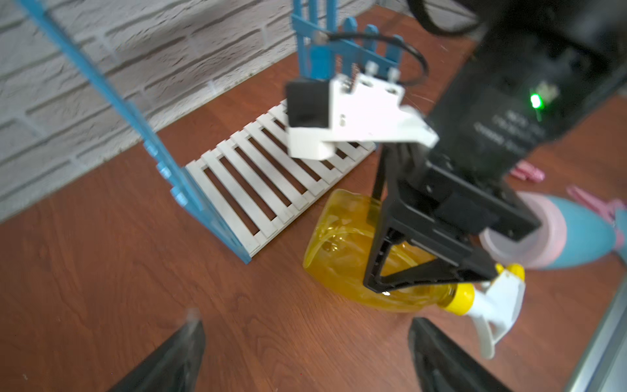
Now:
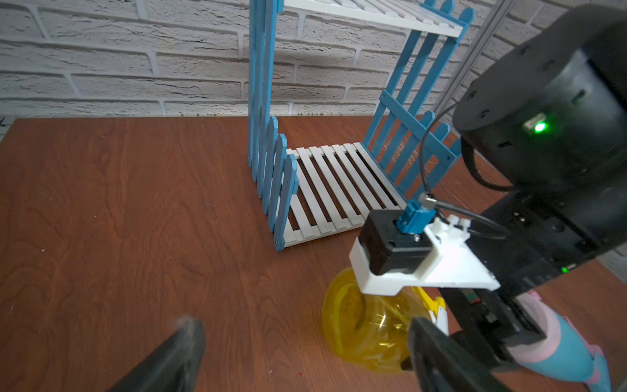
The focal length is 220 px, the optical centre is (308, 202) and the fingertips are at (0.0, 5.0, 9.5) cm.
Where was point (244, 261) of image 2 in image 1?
[216, 291]
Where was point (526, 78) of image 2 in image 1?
out of view
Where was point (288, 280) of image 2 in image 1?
[267, 289]
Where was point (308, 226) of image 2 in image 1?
[268, 222]
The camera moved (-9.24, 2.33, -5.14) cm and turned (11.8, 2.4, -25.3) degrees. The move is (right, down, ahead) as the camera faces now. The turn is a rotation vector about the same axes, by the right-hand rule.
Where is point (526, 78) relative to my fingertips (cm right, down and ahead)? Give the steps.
Match in image 1: out of view, so can't triangulate
Estimated depth ≈ 11.1 cm
Right of the camera ≈ 11.0 cm
Down from the camera ≈ -5.9 cm
Offset = (right, down, depth) - fingertips = (11.0, -5.9, 11.1) - (0.0, 5.0, 9.5) = (11.0, -10.9, 1.6) cm
Is that point where the fingertips would close? no
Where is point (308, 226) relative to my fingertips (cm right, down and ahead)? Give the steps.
Match in image 1: (268, 222)
Lens distortion: small
Without the rotation = (268, 222) rotated by (-11.8, -2.4, 25.3) degrees = (242, 246)
Disparity in x = 242 - 308 = -66 px
Pixels from centre = 242 - 308 = -66 px
Depth = (focal length * move right - pixels from centre * move ahead) / disparity = (220 * (-9.24) - (-66) * (-5.14)) / (-66) = (-2032.8 - 339.24) / (-66) = -2372.04 / (-66) = 35.9 cm
Right of the camera ≈ 0.0 cm
Down from the camera ≈ 3.7 cm
Offset = (right, down, depth) - fingertips = (0.0, 3.7, 35.9) - (0.0, 5.0, 9.5) = (0.0, -1.3, 26.4) cm
Is that point where the fingertips would close? no
